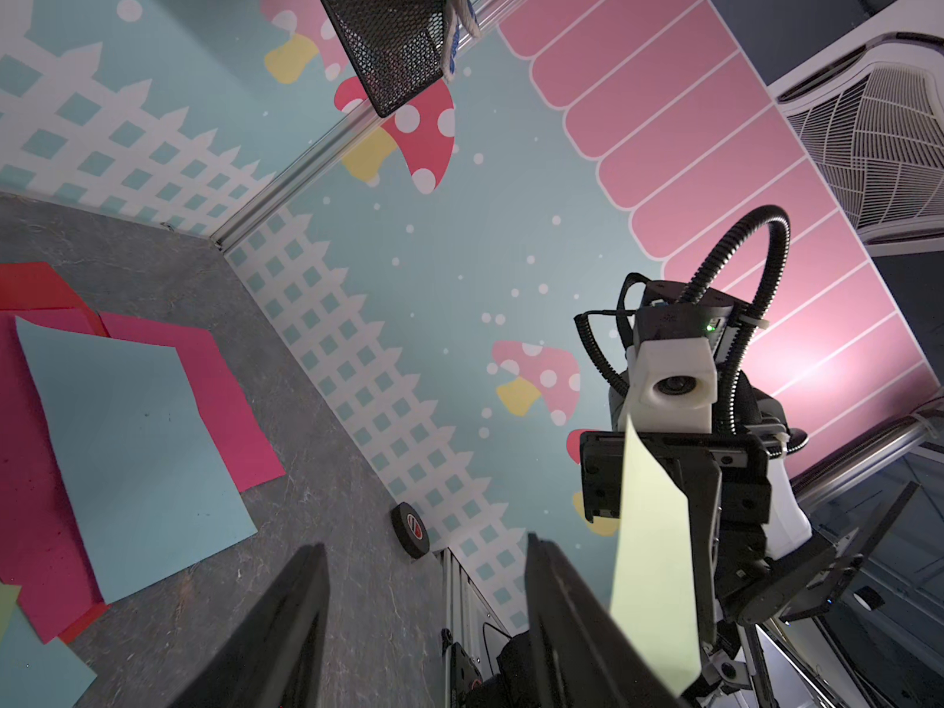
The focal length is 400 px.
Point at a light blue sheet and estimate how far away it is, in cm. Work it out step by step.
Position in the image: (161, 512)
Edges: (77, 334), (181, 568)
Size in the image = √((181 − 77)² + (568 − 334)²) = 256 px
Actual size ≈ 20.8 cm
Distance from the camera = focal length × actual size / size in the image = 400 × 20.8 / 256 = 32.5 cm
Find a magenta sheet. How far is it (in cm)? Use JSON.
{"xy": [23, 517], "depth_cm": 23.8}
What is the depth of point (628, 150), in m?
0.715
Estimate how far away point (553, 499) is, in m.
0.780
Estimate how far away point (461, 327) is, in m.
0.767
